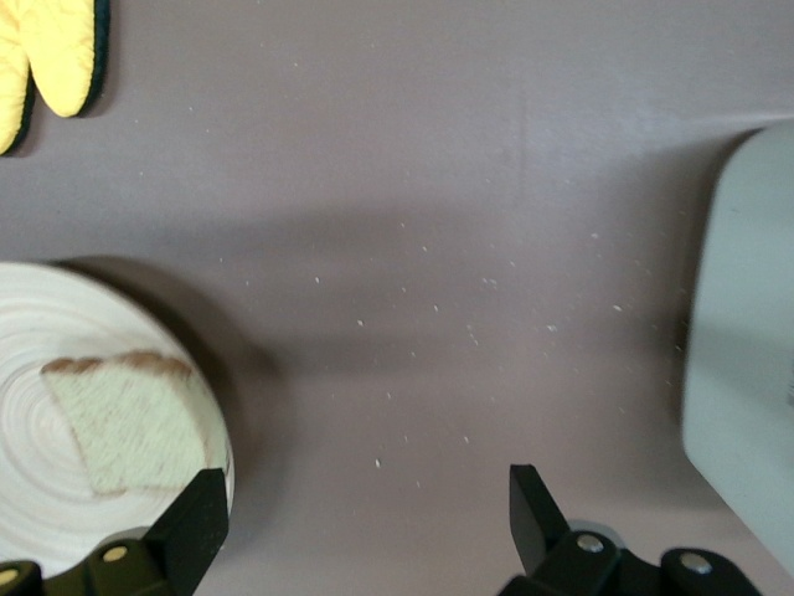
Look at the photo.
(1) how far to the plate at [58, 313] from gripper tips in each direction
Solution: It's 0.238 m to the left, 0.028 m up and 0.193 m forward.
(2) From the wrist camera, does the bread show up left or right of the gripper?
Solution: It's left for the bread.
(3) How far does the hand have to reach forward to get level with the bread?
Solution: 0.181 m or so.
